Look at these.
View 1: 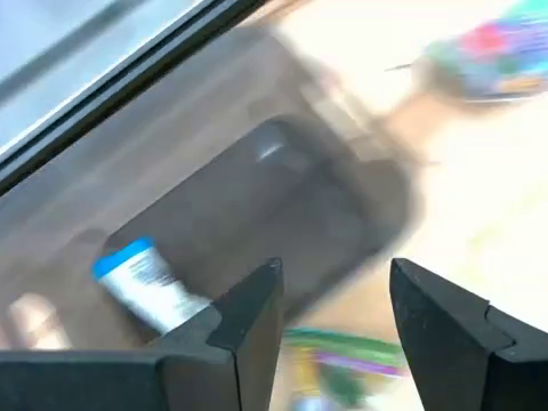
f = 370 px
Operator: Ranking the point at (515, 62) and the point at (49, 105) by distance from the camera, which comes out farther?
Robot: point at (49, 105)
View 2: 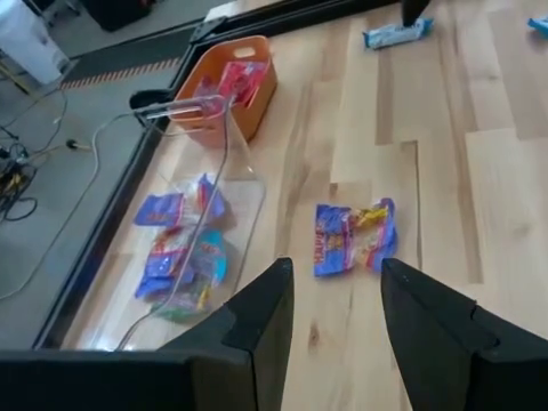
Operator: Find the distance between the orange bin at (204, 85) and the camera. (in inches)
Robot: 20.4
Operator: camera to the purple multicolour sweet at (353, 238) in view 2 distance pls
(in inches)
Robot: 12.5
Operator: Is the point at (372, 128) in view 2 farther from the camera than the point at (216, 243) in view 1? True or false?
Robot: True
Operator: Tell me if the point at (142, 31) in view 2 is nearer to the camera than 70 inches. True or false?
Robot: False
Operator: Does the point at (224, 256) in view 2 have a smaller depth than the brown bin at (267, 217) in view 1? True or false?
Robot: False
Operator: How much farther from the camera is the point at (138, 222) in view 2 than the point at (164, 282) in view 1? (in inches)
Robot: 6.3
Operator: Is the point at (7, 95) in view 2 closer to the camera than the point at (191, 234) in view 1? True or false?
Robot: False
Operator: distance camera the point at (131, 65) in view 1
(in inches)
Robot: 11.3
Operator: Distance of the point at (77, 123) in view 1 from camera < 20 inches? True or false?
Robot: True
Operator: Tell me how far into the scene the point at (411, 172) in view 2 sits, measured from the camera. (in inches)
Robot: 13.4
